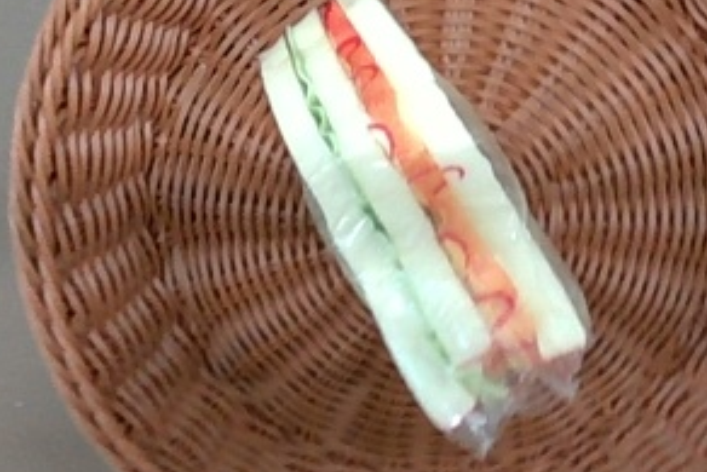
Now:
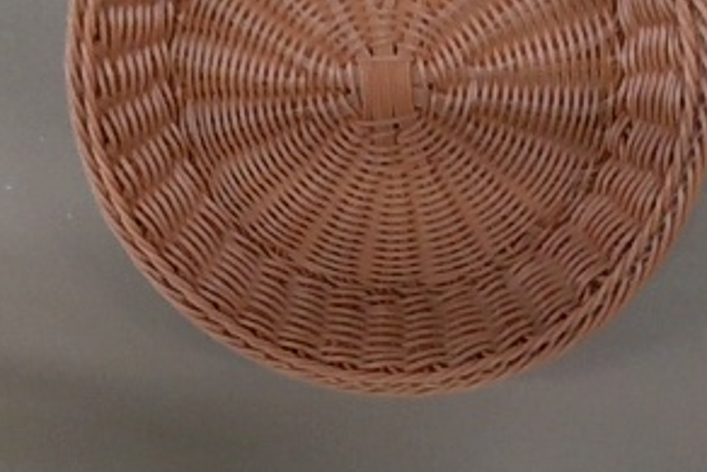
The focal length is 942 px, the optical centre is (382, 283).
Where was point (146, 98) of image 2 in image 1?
[120, 249]
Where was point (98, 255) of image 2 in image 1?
[59, 452]
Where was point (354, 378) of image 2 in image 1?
out of view
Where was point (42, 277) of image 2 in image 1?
out of view
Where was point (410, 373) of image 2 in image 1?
out of view
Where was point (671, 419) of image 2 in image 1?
out of view
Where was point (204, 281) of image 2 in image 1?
out of view
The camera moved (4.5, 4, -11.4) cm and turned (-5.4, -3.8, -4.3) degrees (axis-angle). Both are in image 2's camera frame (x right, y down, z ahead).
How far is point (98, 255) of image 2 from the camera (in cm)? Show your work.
Same point in image 1: (59, 452)
Lens distortion: small
With the camera's turn undone = (59, 452) rotated by (5.4, 3.8, 4.3) degrees = (122, 338)
Disparity in y = 338 − 255 = 83 px
Pixels from centre = 338 − 283 = 55 px
Depth = (focal length × move down − pixels from centre × move ahead) ÷ disparity = (942 × 4 − 55 × (-11.4)) ÷ 83 = (3768 − (-627)) ÷ 83 = 4395 ÷ 83 = 53.0 cm
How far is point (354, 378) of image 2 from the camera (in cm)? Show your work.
Same point in image 1: out of view, so can't triangulate
Depth ≈ 46.8 cm
